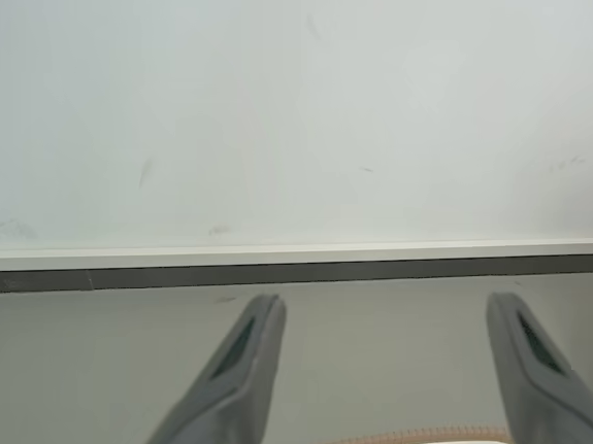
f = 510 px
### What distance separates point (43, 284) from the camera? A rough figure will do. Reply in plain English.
Looking through the camera, point (43, 284) is about 770mm away.

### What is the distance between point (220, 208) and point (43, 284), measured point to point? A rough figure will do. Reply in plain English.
Point (220, 208) and point (43, 284) sit about 284mm from each other.

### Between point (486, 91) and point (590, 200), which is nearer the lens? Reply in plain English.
Depth-wise, of point (590, 200) and point (486, 91), the nearer is point (486, 91).

